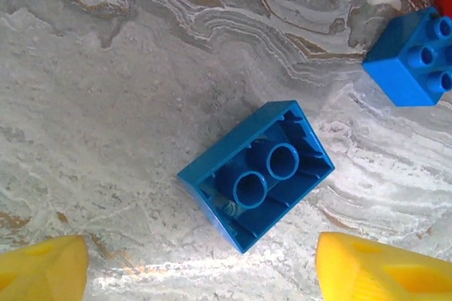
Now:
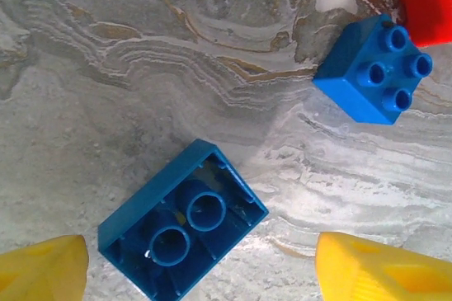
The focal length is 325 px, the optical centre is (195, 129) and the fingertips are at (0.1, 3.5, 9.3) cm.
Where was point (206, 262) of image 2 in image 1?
[278, 210]
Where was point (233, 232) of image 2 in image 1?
[299, 188]
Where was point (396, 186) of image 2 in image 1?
[427, 170]
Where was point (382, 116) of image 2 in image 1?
[426, 97]
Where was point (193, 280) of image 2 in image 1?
[266, 226]
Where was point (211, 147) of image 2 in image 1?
[291, 102]
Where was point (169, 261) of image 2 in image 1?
[248, 204]
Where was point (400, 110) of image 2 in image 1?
[444, 90]
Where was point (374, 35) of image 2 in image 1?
[423, 23]
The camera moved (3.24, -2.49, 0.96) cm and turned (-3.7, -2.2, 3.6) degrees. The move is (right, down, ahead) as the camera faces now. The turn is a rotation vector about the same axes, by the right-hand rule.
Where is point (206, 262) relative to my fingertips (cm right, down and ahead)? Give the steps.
Match in image 1: (278, 210)
Lens distortion: small
With the camera's turn undone = (278, 210) rotated by (3.7, 2.2, -3.6) degrees = (294, 183)
Shift in x = 294 - 206 = 88 px
Pixels from centre = 294 - 195 = 99 px
Depth = (focal length * move right - pixels from centre * move ahead) / shift = (325 * 3.24 - 99 * 0.96) / 88 = (1053 - 95.04) / 88 = 957.96 / 88 = 10.9 cm
Right of the camera = (x - centre x) * depth / focal length = (206 - 195) * 10.9 / 325 = 0.4 cm
Down from the camera = (y - centre y) * depth / focal length = (262 - 129) * 10.9 / 325 = 4.5 cm
Offset = (right, down, depth) - fingertips = (0.4, 4.5, 10.9) - (0.1, 3.5, 9.3) = (0.3, 1.0, 1.6) cm
Between the fingers? maybe
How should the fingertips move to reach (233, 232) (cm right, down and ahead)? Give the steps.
Match in image 1: (299, 188)
Lens distortion: small
With the camera's turn undone = (299, 188) rotated by (3.7, 2.2, -3.6) degrees = (315, 160)
Shift in x = 315 - 233 = 82 px
Pixels from centre = 315 - 195 = 120 px
Depth = (focal length * move right - pixels from centre * move ahead) / shift = (325 * 3.24 - 120 * 0.96) / 82 = (1053 - 115.2) / 82 = 937.8 / 82 = 11.4 cm
Right of the camera = (x - centre x) * depth / focal length = (233 - 195) * 11.4 / 325 = 1.3 cm
Down from the camera = (y - centre y) * depth / focal length = (232 - 129) * 11.4 / 325 = 3.6 cm
Offset = (right, down, depth) - fingertips = (1.3, 3.6, 11.4) - (0.1, 3.5, 9.3) = (1.2, 0.1, 2.1) cm
Between the fingers? no
